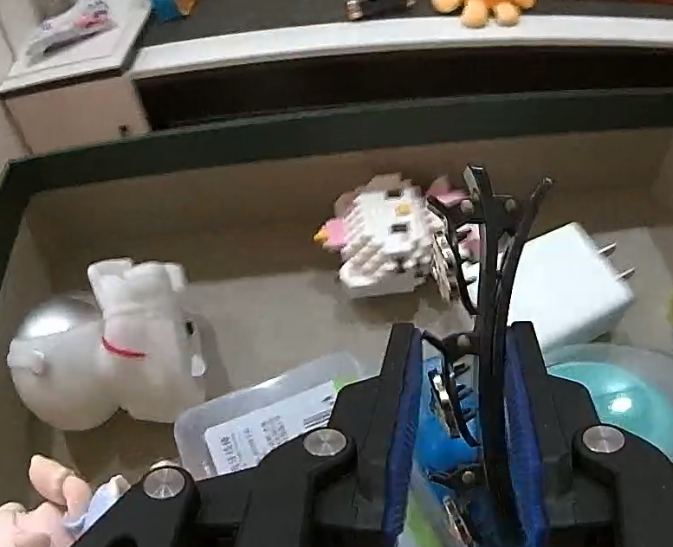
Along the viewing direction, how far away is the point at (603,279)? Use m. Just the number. 0.162
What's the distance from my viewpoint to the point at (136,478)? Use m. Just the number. 0.167
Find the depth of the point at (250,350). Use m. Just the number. 0.190
